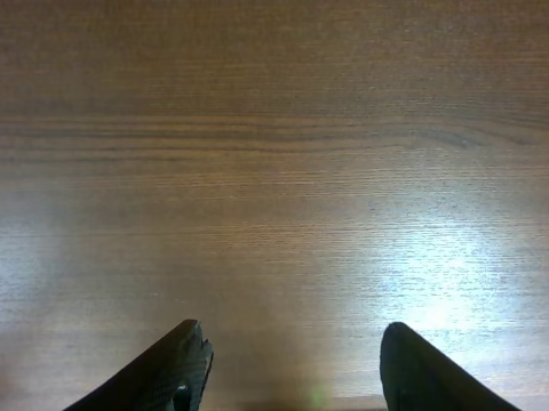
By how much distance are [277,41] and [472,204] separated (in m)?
0.219

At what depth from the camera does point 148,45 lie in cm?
28.6

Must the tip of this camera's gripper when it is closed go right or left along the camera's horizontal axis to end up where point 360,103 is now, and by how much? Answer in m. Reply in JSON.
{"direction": "right", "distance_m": 0.065}

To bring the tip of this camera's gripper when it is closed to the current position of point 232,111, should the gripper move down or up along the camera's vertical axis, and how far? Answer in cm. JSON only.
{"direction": "up", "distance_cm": 11.1}

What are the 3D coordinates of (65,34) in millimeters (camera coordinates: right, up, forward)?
(-157, 129, 285)

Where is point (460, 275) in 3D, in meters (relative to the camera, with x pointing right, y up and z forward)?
(0.179, -0.068, 0.349)

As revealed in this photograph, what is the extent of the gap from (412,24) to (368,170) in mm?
117

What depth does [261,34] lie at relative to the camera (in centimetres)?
28.1

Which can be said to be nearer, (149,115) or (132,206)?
(149,115)

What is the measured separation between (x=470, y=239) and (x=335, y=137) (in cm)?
16.0

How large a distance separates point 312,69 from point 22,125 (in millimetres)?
240

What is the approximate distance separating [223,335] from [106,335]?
11.8 centimetres

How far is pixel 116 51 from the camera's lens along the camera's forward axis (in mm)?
288

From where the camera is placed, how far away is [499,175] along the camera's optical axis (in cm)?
31.3

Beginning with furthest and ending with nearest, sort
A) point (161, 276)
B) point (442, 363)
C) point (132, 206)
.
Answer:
point (161, 276) > point (132, 206) > point (442, 363)

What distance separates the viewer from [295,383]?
400mm

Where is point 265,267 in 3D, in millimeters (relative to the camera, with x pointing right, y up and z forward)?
(-8, -58, 350)

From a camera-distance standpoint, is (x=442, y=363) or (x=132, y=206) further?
(x=132, y=206)

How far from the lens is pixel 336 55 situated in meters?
0.284

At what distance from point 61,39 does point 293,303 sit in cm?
29.6

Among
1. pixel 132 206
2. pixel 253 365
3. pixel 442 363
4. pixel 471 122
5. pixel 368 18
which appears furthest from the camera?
pixel 253 365

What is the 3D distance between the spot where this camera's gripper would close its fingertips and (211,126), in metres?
0.240

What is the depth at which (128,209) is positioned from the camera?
13.12 inches

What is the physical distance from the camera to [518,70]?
0.283 meters

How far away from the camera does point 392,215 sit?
12.94 inches

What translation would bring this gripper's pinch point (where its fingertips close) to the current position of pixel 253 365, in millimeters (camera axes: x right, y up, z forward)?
(-26, -135, 297)

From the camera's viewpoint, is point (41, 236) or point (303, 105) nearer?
point (303, 105)
